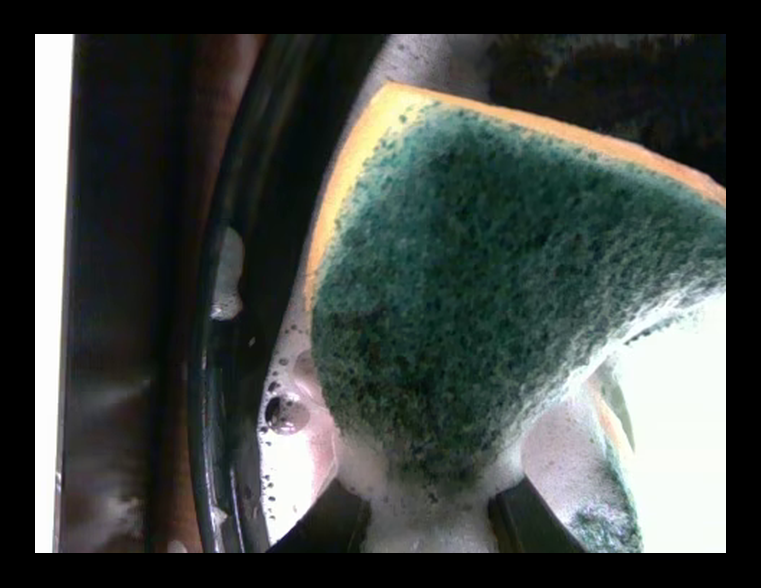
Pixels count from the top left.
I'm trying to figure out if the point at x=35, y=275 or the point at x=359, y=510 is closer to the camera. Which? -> the point at x=359, y=510
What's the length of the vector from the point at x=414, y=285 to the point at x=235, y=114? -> 1.9 in
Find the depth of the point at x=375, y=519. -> 2.4 in
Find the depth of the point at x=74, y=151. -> 3.0 in
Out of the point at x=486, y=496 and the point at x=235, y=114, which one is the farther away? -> the point at x=235, y=114
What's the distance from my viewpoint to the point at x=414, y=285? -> 2.8 in
